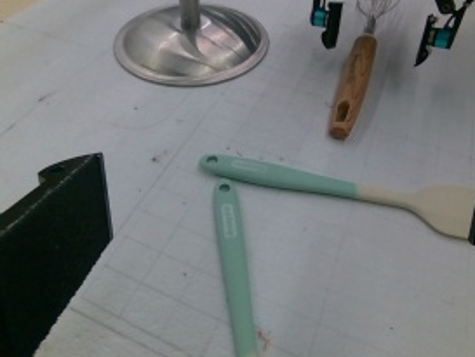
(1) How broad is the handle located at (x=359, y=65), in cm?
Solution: 2 centimeters
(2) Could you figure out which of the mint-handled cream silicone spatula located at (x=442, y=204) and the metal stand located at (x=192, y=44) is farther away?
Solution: the metal stand
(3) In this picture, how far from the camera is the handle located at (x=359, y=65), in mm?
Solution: 315 millimeters
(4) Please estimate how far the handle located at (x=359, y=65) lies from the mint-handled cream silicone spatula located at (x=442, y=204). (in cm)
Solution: 13 centimeters
